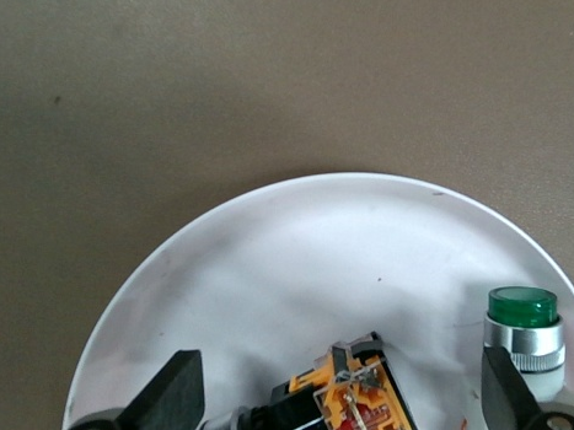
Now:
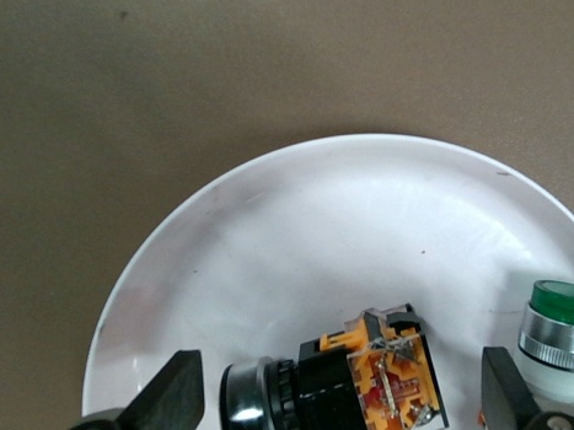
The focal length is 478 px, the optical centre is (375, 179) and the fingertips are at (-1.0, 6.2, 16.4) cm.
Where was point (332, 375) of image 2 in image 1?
[303, 415]
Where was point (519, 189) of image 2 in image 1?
[459, 206]
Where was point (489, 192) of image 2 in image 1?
[433, 212]
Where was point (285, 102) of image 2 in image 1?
[225, 158]
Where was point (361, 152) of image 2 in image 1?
[302, 195]
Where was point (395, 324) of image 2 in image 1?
[358, 355]
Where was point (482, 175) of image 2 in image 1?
[421, 198]
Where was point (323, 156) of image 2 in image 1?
[266, 204]
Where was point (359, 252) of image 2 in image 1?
[318, 289]
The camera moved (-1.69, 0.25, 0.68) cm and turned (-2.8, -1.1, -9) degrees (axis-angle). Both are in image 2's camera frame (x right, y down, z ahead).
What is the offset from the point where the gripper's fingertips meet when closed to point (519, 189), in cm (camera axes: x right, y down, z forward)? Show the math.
Match in image 1: (459, 206)
Lens distortion: small
Corrected for the turn = (459, 206) rotated by (2.8, 1.1, 9) degrees = (465, 196)
Parallax in x = 465 - 519 = -54 px
Pixels from centre = 465 - 375 = 90 px
Depth = (focal length * move right - pixels from centre * move ahead) / parallax = (478 * (-1.69) - 90 * 0.68) / (-54) = (-807.82 - 61.2) / (-54) = -869.02 / (-54) = 16.1 cm
Right of the camera = (x - centre x) * depth / focal length = (519 - 375) * 16.1 / 478 = 4.9 cm
Down from the camera = (y - centre y) * depth / focal length = (189 - 179) * 16.1 / 478 = 0.3 cm
From the fingertips = (right, down, depth) - fingertips = (4.9, 0.3, 16.1) - (-1.0, 6.2, 16.4) = (5.9, -5.9, -0.3) cm
Would closing now pinch that exact spot? no
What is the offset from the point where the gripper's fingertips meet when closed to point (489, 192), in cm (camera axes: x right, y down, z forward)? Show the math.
Match in image 1: (433, 212)
Lens distortion: small
Corrected for the turn = (433, 212) rotated by (2.8, 1.1, 9) degrees = (438, 198)
Parallax in x = 438 - 489 = -51 px
Pixels from centre = 438 - 375 = 63 px
Depth = (focal length * move right - pixels from centre * move ahead) / parallax = (478 * (-1.69) - 63 * 0.68) / (-51) = (-807.82 - 42.84) / (-51) = -850.66 / (-51) = 16.7 cm
Right of the camera = (x - centre x) * depth / focal length = (489 - 375) * 16.7 / 478 = 4.0 cm
Down from the camera = (y - centre y) * depth / focal length = (192 - 179) * 16.7 / 478 = 0.5 cm
From the fingertips = (right, down, depth) - fingertips = (4.0, 0.5, 16.7) - (-1.0, 6.2, 16.4) = (5.0, -5.7, 0.3) cm
Would closing now pinch that exact spot? no
